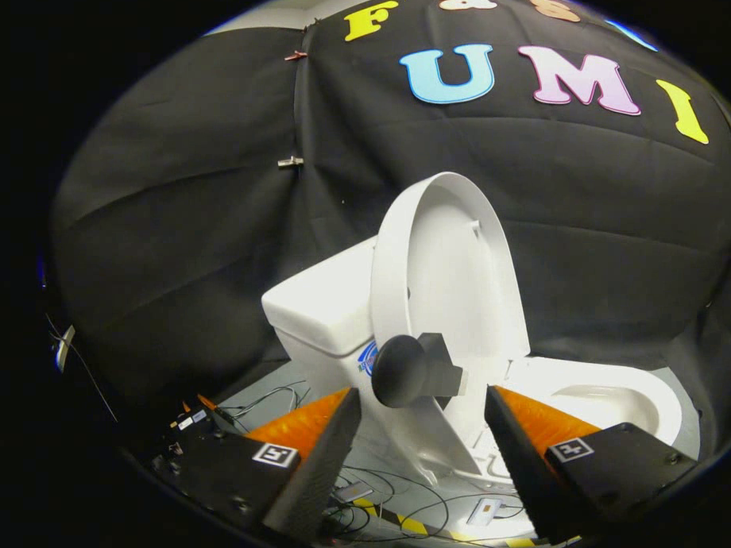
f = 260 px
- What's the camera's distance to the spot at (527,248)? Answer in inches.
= 26.9
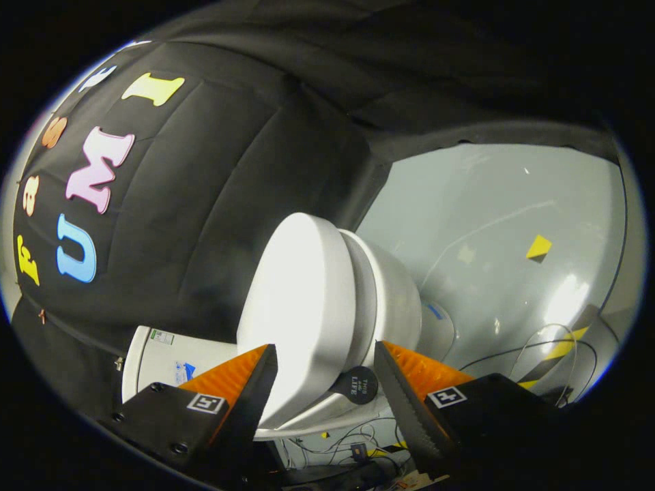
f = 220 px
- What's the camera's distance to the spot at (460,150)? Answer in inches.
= 21.1
